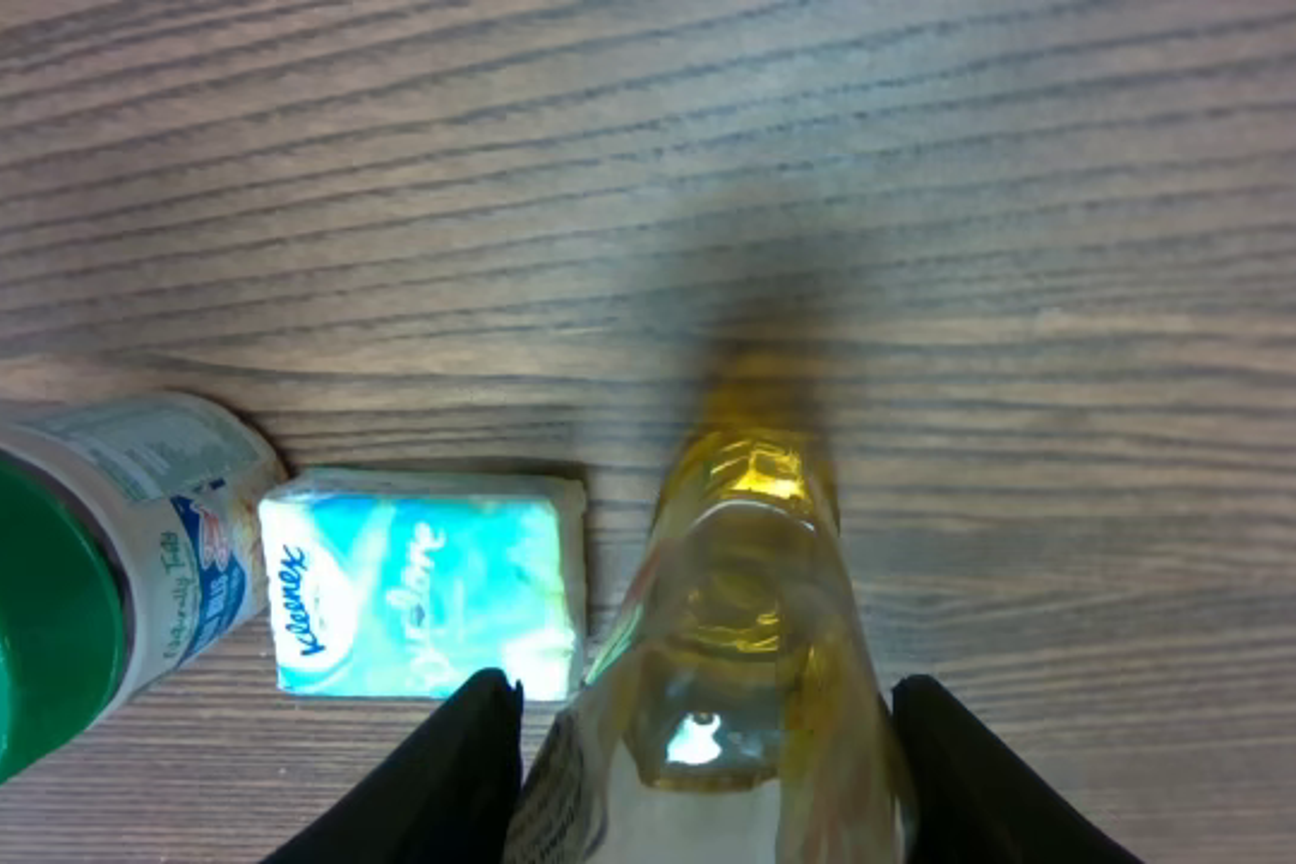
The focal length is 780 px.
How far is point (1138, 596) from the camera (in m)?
0.202
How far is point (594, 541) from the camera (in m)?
0.207
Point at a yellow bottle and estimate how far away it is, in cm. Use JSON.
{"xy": [718, 759], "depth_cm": 8.6}
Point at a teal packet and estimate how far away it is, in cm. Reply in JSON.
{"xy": [426, 562], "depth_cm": 18.0}
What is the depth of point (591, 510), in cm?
20.5
